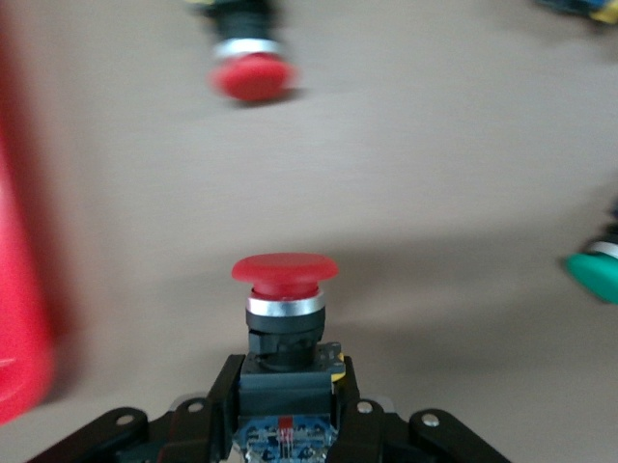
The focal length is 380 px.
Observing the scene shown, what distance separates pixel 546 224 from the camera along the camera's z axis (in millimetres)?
202

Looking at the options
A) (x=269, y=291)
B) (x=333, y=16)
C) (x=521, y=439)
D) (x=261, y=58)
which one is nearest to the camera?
(x=269, y=291)

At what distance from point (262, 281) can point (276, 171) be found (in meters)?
0.09

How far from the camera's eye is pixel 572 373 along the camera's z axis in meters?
0.21

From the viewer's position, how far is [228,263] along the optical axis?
0.694 ft

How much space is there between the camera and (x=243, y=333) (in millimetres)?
216

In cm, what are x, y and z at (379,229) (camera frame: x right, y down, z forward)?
(3.7, -0.4, 20.6)

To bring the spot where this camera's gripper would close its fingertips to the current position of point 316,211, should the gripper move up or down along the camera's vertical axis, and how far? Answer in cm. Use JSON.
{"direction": "up", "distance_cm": 7.5}

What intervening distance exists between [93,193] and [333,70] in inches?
5.85

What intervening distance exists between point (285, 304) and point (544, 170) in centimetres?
16.2

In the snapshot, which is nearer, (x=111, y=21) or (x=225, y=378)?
(x=225, y=378)

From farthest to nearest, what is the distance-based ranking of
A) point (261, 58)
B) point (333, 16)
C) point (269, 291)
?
1. point (333, 16)
2. point (261, 58)
3. point (269, 291)

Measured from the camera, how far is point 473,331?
0.21 meters

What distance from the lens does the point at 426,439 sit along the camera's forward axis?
101 millimetres

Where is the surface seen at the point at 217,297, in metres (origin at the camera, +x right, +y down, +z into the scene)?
(-0.054, 0.035, 0.214)

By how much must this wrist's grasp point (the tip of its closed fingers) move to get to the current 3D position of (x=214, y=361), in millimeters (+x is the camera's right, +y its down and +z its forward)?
(-47, 11, 54)

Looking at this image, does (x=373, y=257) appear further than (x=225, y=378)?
Yes

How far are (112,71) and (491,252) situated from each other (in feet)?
0.75

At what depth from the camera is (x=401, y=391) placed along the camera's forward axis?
21.5cm

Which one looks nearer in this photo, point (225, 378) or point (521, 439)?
point (225, 378)

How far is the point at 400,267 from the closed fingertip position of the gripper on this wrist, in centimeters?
8.6

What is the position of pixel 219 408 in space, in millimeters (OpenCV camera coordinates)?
(-30, 57, 122)

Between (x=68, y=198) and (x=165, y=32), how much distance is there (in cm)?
10.6

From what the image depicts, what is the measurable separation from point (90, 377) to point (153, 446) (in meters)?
0.15

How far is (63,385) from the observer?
222mm

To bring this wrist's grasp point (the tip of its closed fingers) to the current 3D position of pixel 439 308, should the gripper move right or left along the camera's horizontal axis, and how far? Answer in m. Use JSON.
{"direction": "right", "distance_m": 0.082}

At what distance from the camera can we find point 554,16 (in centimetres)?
19.0
